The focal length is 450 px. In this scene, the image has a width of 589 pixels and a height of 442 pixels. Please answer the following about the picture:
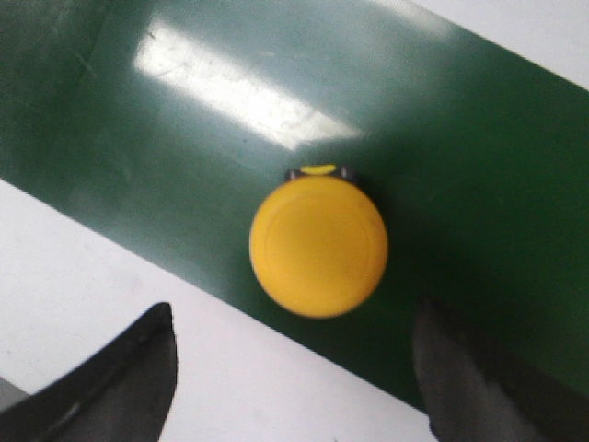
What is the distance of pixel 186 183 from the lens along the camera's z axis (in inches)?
7.85

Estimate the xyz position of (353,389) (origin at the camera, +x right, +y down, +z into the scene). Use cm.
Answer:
(3.8, 10.8, 27.6)

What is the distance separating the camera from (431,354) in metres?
0.103

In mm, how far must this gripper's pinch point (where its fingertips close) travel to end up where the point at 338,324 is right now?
87

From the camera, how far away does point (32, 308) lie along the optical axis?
29.2cm

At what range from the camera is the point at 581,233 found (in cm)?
18.5

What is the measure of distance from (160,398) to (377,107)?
0.448ft

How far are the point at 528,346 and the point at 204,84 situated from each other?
17.6 centimetres

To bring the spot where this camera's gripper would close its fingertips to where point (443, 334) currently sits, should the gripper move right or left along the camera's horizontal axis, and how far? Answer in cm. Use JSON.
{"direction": "right", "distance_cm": 2.8}

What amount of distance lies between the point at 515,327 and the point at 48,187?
213 millimetres

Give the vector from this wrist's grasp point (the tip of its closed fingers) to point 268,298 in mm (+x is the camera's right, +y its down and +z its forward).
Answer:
(-13, 8, 86)

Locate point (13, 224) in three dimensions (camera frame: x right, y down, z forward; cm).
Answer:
(-17.5, 0.9, 28.8)

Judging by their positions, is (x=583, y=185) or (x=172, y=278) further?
(x=172, y=278)

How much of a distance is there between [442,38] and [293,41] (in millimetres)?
59

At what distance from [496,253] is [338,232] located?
0.088m

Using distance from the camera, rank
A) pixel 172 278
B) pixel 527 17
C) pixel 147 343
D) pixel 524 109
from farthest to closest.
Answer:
1. pixel 172 278
2. pixel 527 17
3. pixel 524 109
4. pixel 147 343

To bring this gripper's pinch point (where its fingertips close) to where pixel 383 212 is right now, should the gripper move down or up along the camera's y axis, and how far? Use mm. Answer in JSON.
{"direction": "up", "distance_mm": 31}

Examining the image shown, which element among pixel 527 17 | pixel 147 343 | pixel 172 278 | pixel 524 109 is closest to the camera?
pixel 147 343

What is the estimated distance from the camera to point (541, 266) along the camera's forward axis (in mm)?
188

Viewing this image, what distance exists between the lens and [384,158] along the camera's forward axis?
0.189 meters

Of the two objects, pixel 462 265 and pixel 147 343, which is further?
pixel 462 265

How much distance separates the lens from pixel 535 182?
0.604ft

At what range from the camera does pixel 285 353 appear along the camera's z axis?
10.95 inches

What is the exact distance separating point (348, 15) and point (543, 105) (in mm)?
85

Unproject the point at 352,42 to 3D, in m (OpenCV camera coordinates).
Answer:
(0.025, -0.068, 0.185)

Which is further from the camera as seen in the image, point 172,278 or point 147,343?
point 172,278

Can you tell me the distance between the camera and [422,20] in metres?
0.181
